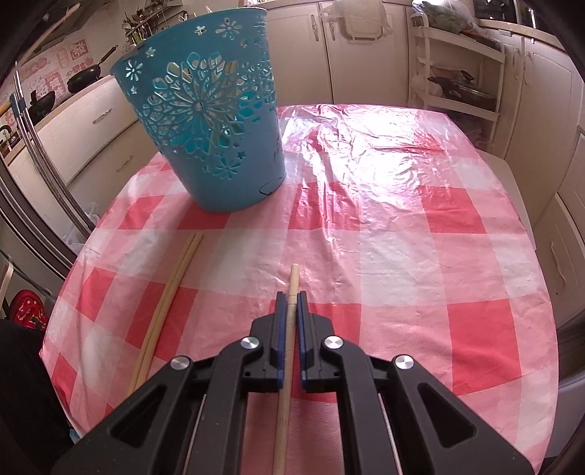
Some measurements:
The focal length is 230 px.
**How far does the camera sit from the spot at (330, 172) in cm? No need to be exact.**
Somewhere near 20cm.

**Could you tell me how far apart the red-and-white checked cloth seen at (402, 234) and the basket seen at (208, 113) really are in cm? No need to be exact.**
It's about 15cm.

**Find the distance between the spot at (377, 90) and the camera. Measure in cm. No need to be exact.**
That's 80cm.

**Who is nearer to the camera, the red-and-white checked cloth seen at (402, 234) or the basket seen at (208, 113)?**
That would be the basket.

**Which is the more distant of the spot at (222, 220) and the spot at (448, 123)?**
The farther one is the spot at (448, 123).

